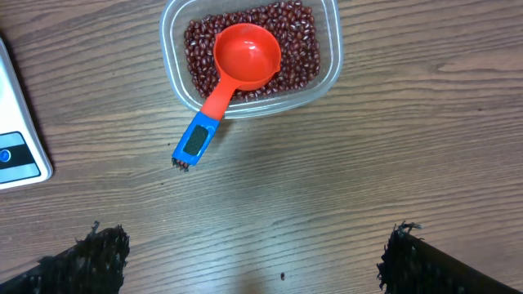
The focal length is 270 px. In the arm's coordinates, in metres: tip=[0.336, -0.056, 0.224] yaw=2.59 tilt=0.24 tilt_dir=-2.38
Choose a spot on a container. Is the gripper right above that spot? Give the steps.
Container: at (248, 109)
Going straight down, the gripper lands at: (248, 138)
Offset right in the image: about -0.001 m
Offset up in the image: about 0.038 m
Image right, in the arm's axes = (cos(yaw), sin(yaw)) = (cos(2.59), sin(2.59)) = (-0.852, 0.524)
Image up, in the arm's axes = (-sin(yaw), cos(yaw)) = (-0.524, -0.852)
Move = offset right * image right + offset up * image up = -0.001 * (-0.852, 0.524) + 0.038 * (-0.524, -0.852) = (-0.019, -0.033) m
Target = tip + move = (0.336, -0.056) + (-0.019, -0.033) = (0.317, -0.089) m
Length of the move = sqrt((-0.019)^2 + (-0.033)^2) = 0.038 m
Lined up (within 0.02 m)? 0.038 >= 0.02, so no
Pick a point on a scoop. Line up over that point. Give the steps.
Scoop: at (246, 50)
Going straight down, the gripper lands at: (248, 138)
Offset right in the image: about -0.003 m
Offset up in the image: about 0.096 m
Image right, in the arm's axes = (cos(yaw), sin(yaw)) = (cos(2.59), sin(2.59)) = (-0.852, 0.524)
Image up, in the arm's axes = (-sin(yaw), cos(yaw)) = (-0.524, -0.852)
Move = offset right * image right + offset up * image up = -0.003 * (-0.852, 0.524) + 0.096 * (-0.524, -0.852) = (-0.048, -0.083) m
Target = tip + move = (0.336, -0.056) + (-0.048, -0.083) = (0.288, -0.139) m
Length of the move = sqrt((-0.048)^2 + (-0.083)^2) = 0.096 m
Already lined up (within 0.02 m)? 0.096 >= 0.02, so no
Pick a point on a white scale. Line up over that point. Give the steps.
White scale: at (26, 168)
Going straight down, the gripper lands at: (248, 138)
Offset right in the image: about -0.255 m
Offset up in the image: about -0.031 m
Image right, in the arm's axes = (cos(yaw), sin(yaw)) = (cos(2.59), sin(2.59)) = (-0.852, 0.524)
Image up, in the arm's axes = (-sin(yaw), cos(yaw)) = (-0.524, -0.852)
Move = offset right * image right + offset up * image up = -0.255 * (-0.852, 0.524) + (-0.031) * (-0.524, -0.852) = (0.234, -0.107) m
Target = tip + move = (0.336, -0.056) + (0.234, -0.107) = (0.570, -0.163) m
Length of the move = sqrt(0.234^2 + (-0.107)^2) = 0.257 m
Already lined up (within 0.02 m)? 0.257 >= 0.02, so no
